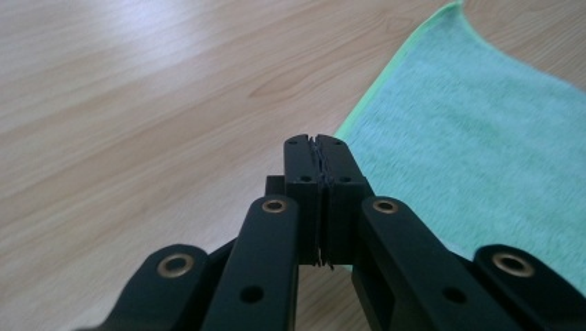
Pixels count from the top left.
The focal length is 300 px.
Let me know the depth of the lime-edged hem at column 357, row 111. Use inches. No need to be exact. Close to 7 in.
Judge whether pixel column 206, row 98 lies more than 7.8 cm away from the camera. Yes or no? Yes.
